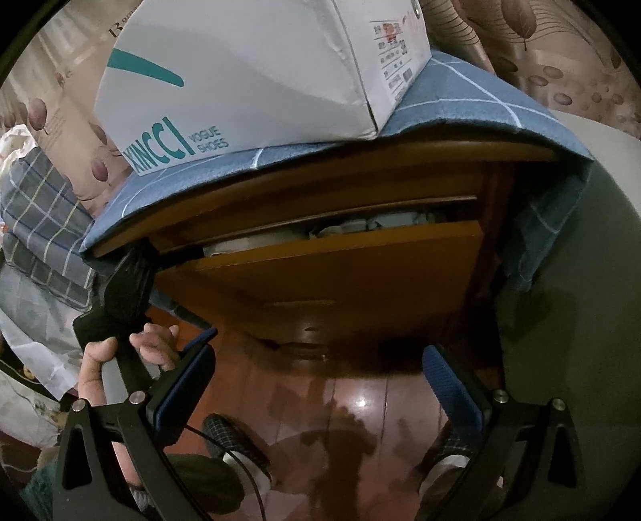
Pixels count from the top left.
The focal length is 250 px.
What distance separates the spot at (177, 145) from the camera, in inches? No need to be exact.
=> 5 in.
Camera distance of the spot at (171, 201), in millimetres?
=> 151 mm.
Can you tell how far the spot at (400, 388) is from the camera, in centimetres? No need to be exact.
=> 45 cm.
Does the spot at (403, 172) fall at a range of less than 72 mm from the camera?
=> No.
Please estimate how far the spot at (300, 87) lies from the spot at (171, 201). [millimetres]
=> 127 mm.
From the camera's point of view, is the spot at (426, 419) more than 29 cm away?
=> Yes.
